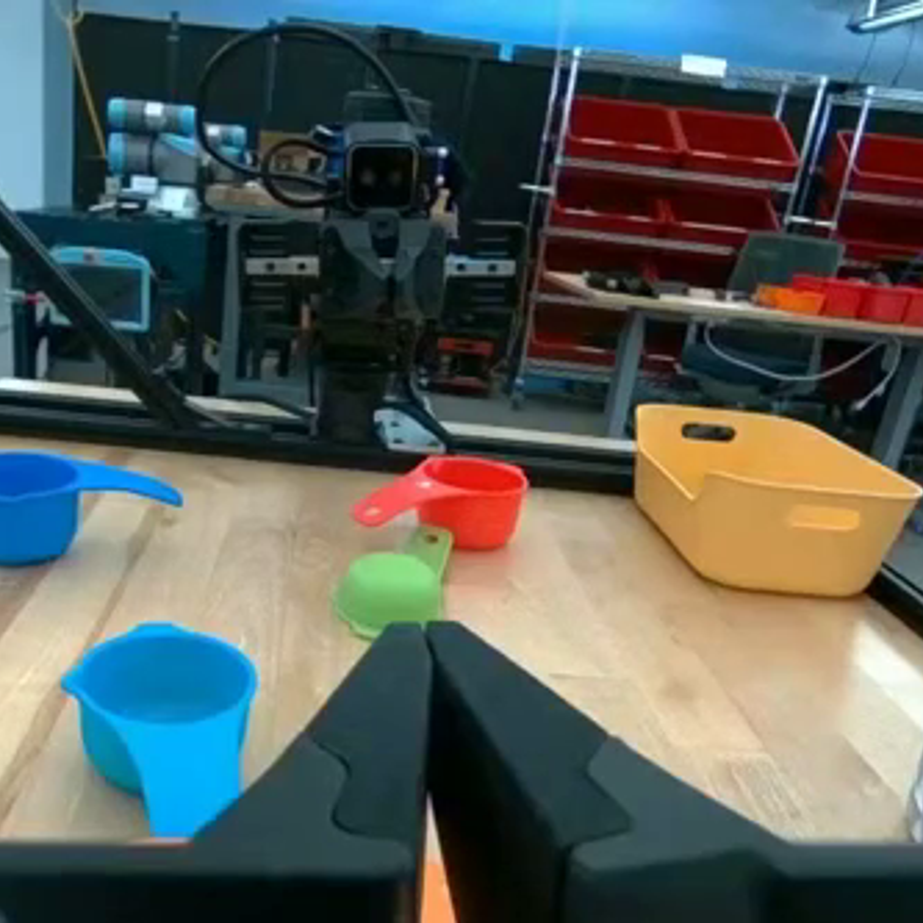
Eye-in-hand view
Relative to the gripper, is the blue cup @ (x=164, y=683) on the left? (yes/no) yes
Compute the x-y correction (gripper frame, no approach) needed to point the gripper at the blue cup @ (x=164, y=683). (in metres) 0.083 m left, then 0.153 m down
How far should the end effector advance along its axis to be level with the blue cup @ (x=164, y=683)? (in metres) 0.241 m
